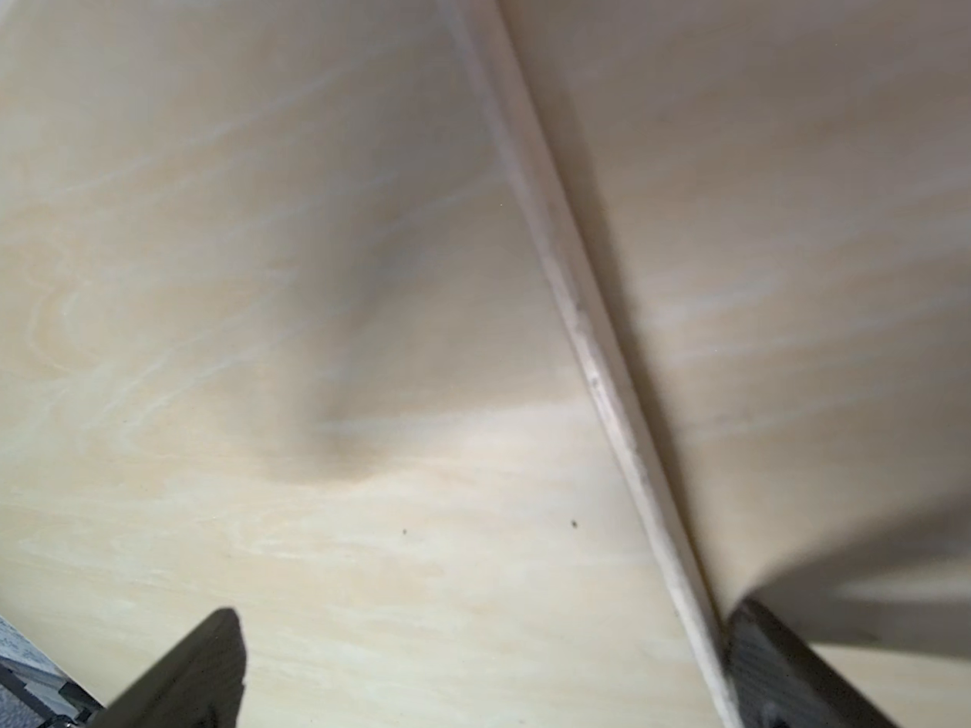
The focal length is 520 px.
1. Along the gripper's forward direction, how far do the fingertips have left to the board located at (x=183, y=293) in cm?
3.2
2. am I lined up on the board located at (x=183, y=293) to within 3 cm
no
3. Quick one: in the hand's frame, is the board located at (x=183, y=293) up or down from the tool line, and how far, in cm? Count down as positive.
-5.0
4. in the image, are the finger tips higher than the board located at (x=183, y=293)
no
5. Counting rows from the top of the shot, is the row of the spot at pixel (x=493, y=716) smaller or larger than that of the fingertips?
larger
